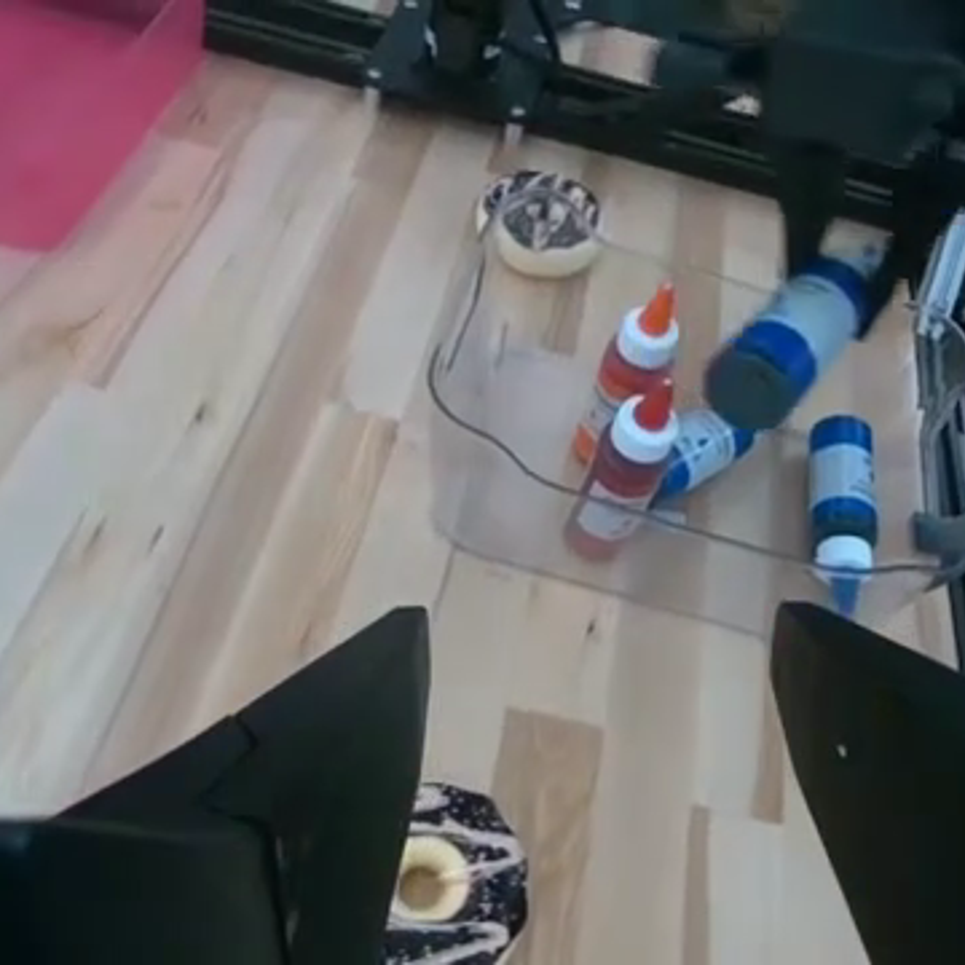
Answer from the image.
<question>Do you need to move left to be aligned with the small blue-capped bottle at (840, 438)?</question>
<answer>No.</answer>
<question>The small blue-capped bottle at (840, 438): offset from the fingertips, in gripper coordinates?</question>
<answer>Right by 16.0 centimeters, then down by 8.2 centimeters, then forward by 37.1 centimeters.</answer>
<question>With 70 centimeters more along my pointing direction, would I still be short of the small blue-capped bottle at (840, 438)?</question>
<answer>No.</answer>
